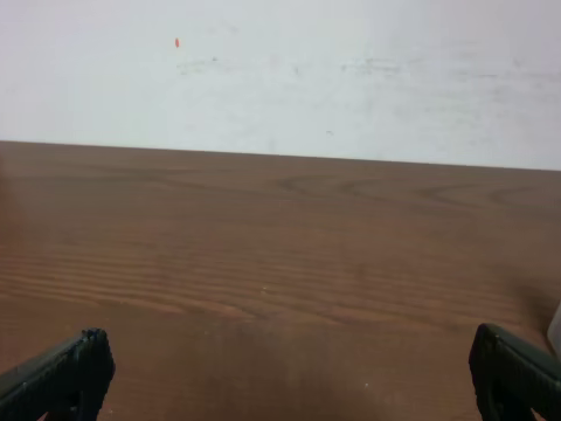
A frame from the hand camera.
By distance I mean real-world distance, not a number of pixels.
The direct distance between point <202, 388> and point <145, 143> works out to 47.2 centimetres.
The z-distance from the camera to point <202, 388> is 26.9 centimetres.
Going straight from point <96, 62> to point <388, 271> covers 52.1 centimetres.
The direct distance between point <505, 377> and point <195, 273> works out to 32.5 centimetres.
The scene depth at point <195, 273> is 37.6 centimetres.
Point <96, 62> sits 57.5 centimetres from the camera.
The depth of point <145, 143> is 63.8 centimetres.
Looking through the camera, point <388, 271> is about 38.2 centimetres away.
